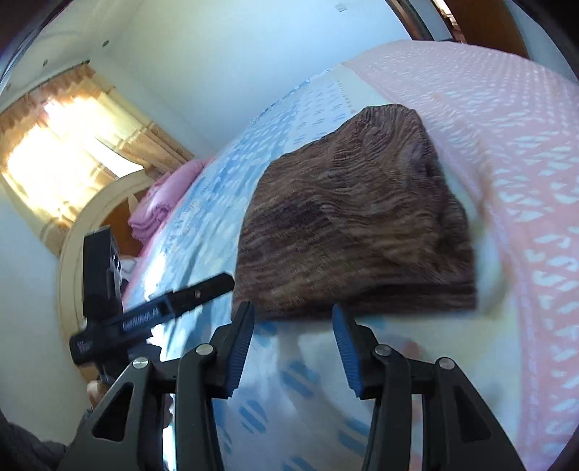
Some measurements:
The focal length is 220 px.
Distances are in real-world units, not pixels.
Measure how far pixel (198, 365) and pixel (149, 112) are from each other. Don't use digits. Answer: two hundred fifty-one centimetres
Is pixel (358, 375) in excess of 10 centimetres from the lens? (yes/no) Answer: no
Compute the norm of the vector from pixel (284, 65) to pixel (356, 309). Don't use digits. Answer: two hundred twenty-five centimetres
